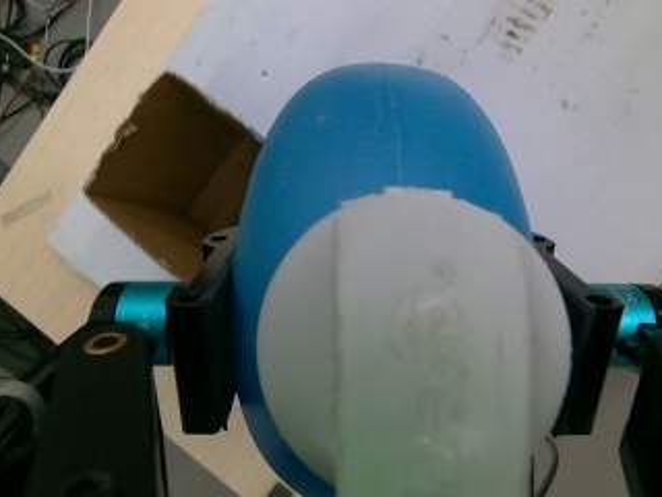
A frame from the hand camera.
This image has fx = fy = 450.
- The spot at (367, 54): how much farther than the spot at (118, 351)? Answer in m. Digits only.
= 0.356
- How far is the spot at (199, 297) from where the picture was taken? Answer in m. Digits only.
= 0.081
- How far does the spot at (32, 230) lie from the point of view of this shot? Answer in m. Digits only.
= 0.486
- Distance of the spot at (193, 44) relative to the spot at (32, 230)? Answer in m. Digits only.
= 0.266
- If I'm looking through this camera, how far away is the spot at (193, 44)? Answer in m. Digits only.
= 0.448
